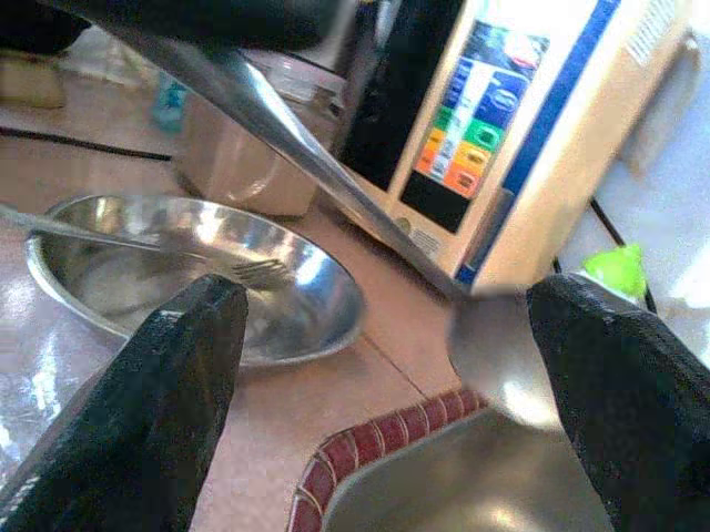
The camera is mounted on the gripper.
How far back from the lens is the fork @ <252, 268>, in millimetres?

309 mm.

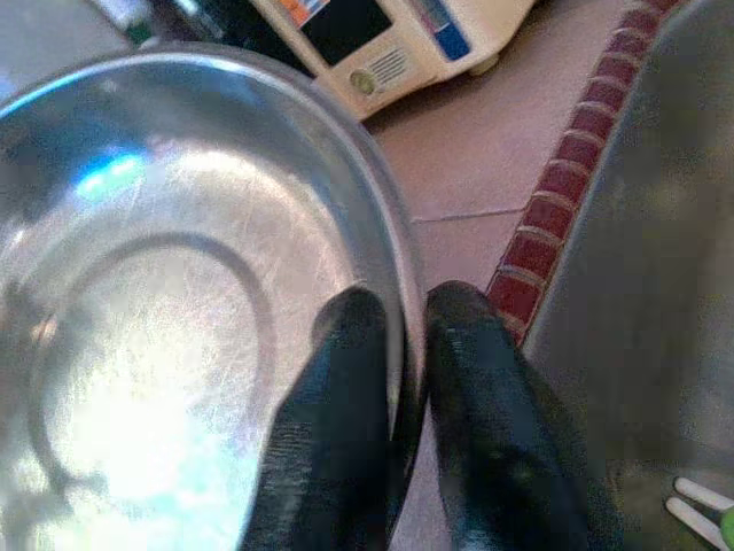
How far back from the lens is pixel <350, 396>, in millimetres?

65 mm.

